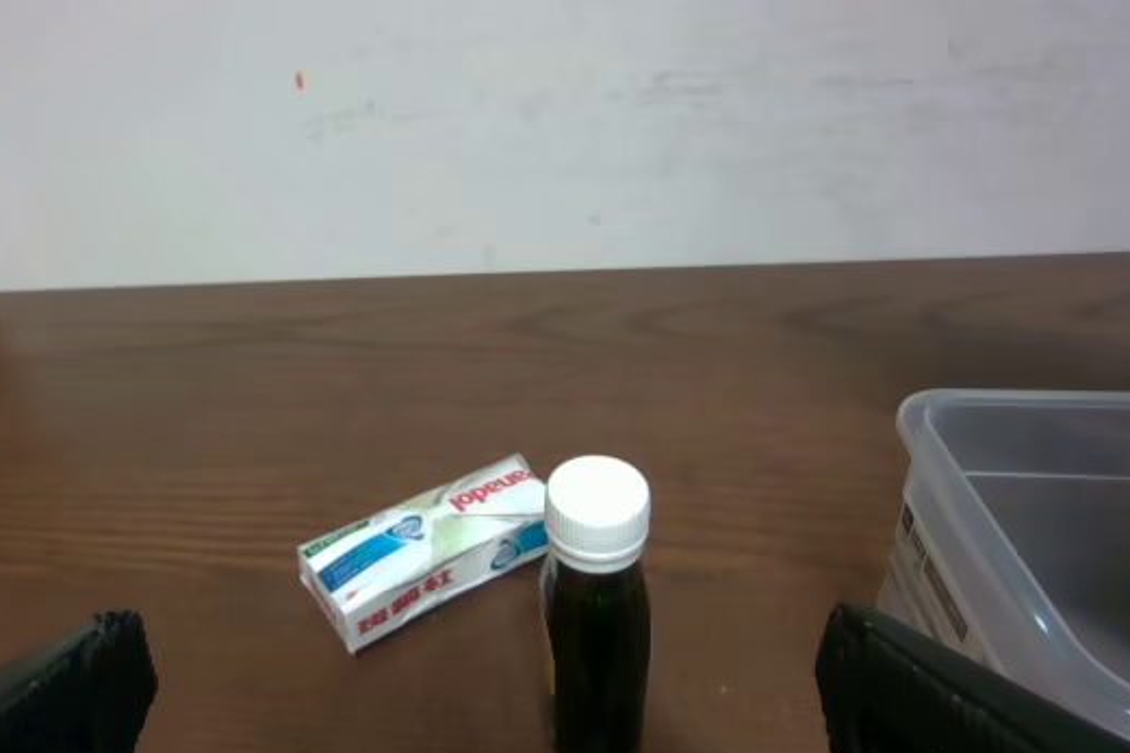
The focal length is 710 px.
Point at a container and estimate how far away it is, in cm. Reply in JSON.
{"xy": [1076, 582], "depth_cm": 27.7}
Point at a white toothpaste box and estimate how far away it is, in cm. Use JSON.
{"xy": [397, 563], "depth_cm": 28.8}
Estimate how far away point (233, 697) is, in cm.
27.8
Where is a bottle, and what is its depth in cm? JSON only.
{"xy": [595, 604], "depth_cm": 20.0}
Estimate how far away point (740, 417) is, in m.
0.412
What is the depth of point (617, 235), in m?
0.594
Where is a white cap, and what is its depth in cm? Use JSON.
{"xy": [599, 489], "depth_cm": 19.7}
